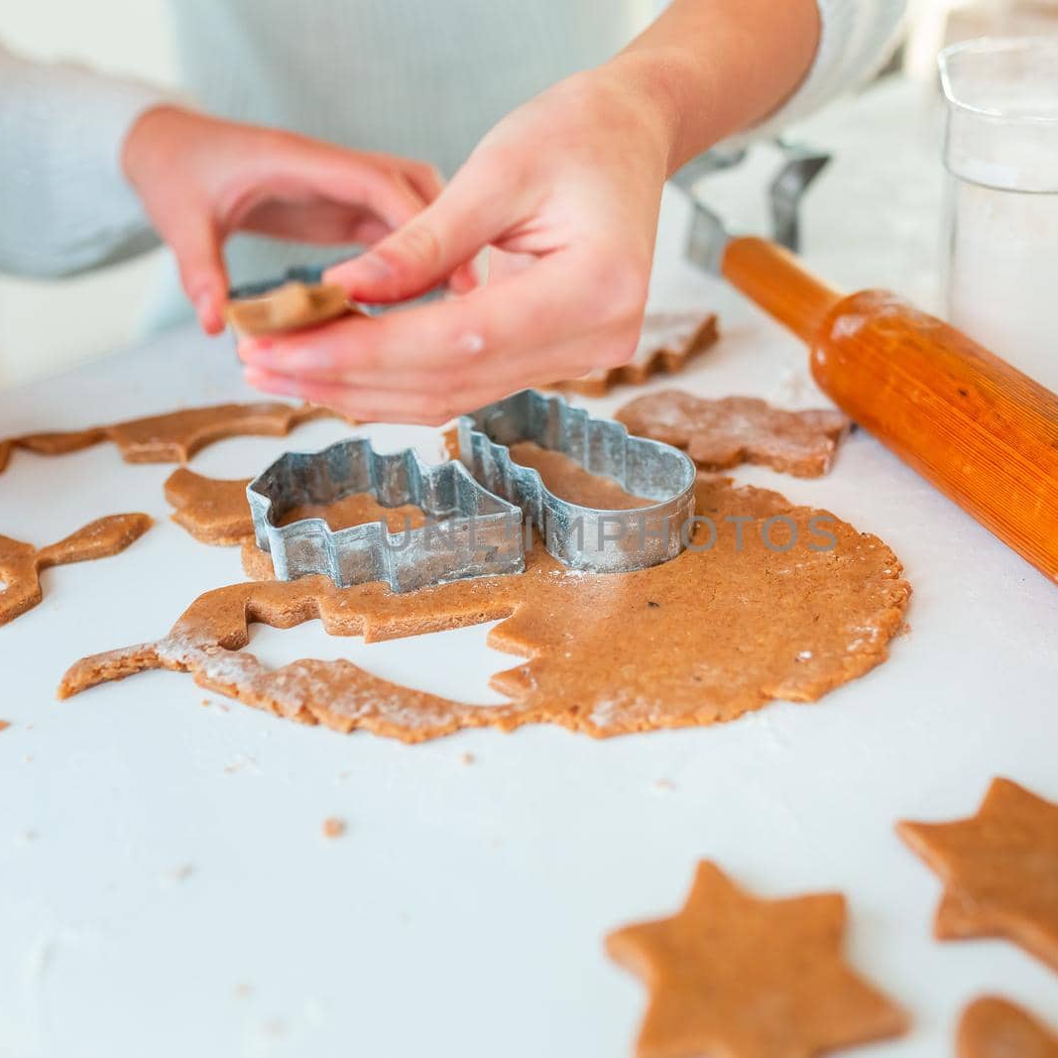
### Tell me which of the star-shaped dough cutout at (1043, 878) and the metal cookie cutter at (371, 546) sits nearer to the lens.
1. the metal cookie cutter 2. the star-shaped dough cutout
2

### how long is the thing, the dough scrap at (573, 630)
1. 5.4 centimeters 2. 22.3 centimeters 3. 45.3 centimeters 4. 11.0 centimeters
2

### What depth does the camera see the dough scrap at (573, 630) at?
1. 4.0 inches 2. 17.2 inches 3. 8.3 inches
2

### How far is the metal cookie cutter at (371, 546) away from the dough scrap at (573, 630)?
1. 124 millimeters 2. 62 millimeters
2

